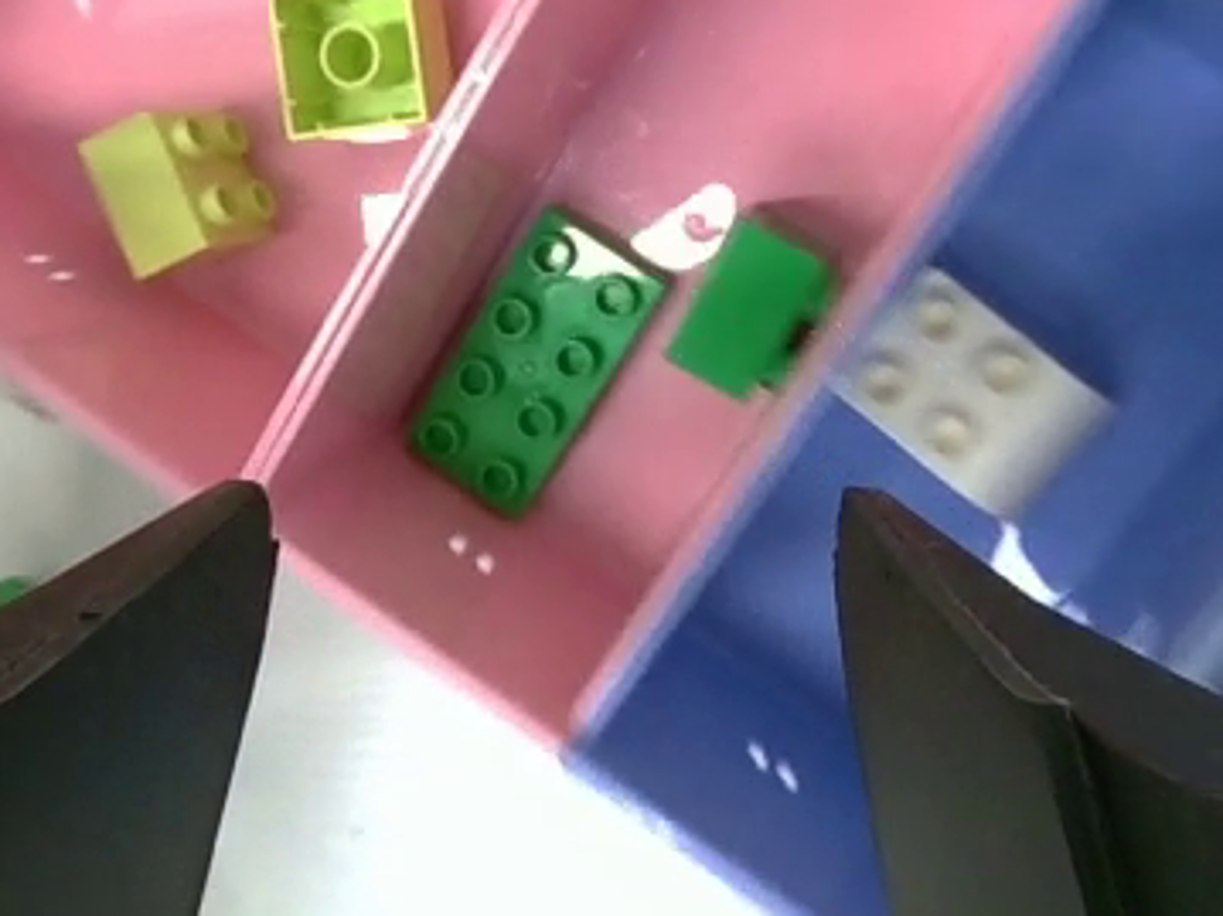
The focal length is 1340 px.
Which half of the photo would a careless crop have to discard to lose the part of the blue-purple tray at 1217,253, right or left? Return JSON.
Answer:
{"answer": "right"}
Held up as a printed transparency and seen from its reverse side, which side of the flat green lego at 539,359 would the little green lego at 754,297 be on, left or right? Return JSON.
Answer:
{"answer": "left"}
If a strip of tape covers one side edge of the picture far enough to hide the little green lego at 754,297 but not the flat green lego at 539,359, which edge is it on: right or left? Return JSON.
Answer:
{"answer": "right"}
